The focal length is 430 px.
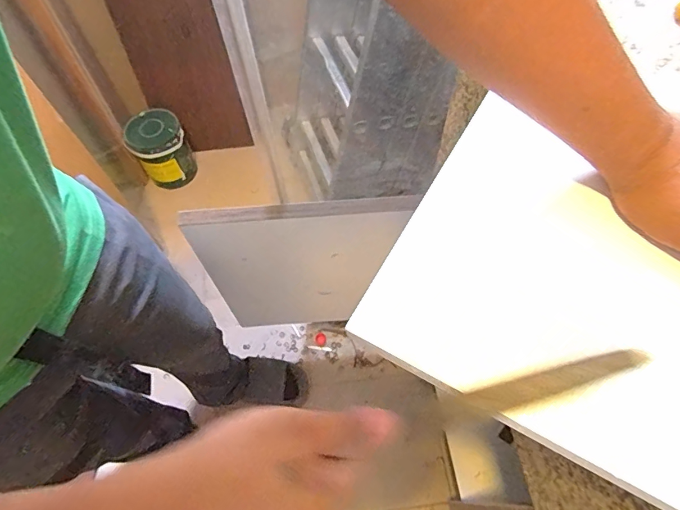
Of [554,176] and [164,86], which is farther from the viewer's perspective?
[164,86]

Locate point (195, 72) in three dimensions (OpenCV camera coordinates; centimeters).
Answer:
(-45.7, -57.9, 135.5)

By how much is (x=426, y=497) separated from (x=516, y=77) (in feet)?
3.310

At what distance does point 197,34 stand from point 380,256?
0.947 meters

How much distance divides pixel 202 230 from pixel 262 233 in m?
0.094

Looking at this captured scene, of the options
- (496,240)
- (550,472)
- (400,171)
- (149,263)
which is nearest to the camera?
(496,240)

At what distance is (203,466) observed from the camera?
0.719 ft

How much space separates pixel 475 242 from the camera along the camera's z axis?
365 mm

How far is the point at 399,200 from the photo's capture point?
2.203ft

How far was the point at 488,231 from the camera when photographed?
1.176 ft

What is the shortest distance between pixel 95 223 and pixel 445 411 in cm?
82.2

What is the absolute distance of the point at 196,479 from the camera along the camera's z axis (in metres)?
0.217

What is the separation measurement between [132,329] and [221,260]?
0.240 m

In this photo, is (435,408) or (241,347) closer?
(435,408)

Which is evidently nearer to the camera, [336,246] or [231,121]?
[336,246]

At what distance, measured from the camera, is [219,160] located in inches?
60.20

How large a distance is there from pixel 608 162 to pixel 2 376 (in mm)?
509

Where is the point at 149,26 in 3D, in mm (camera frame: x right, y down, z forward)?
(-565, -678, 1264)

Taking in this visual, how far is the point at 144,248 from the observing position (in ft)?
1.829

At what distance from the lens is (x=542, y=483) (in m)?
0.418

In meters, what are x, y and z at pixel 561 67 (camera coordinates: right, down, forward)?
(0.125, -0.106, 0.241)

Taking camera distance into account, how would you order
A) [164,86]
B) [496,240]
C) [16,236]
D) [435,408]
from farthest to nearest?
[164,86] → [435,408] → [496,240] → [16,236]

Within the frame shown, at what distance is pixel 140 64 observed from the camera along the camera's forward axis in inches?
52.65
